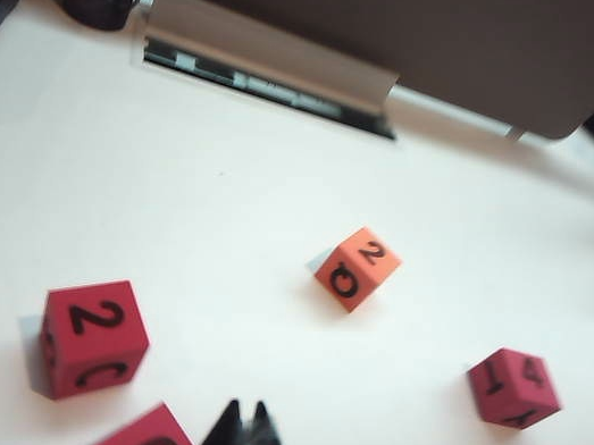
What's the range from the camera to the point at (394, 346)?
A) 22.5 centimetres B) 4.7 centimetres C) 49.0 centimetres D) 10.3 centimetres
C
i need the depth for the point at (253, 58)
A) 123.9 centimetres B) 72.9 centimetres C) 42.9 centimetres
B
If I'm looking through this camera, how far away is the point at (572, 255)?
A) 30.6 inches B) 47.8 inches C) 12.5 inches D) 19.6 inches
A
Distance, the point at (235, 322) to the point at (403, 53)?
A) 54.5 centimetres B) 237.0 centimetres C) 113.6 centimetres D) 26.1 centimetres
A
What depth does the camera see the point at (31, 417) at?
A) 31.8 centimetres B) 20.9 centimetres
A
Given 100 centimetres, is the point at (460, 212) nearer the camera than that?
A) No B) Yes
B
